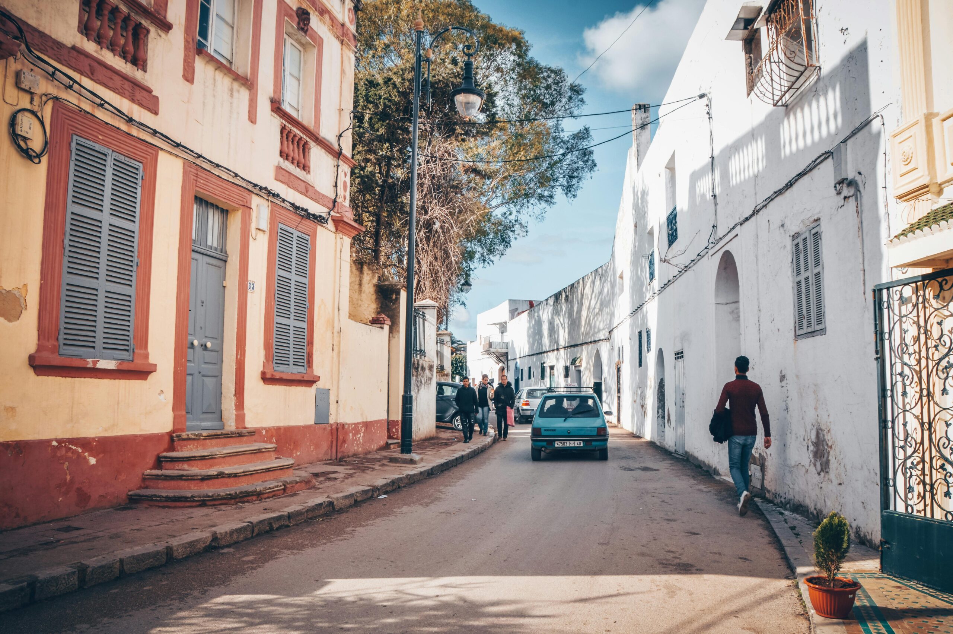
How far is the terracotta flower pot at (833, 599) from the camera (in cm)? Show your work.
Opposite edges: (806, 585), (862, 585)
Physical size ≈ 35.9 cm
Size in pixels = 862 - 806 = 56 px
Focal length ≈ 690 px
Distance = focal length * physical size / size in pixels = 690 * 35.9 / 56 = 442.3 cm
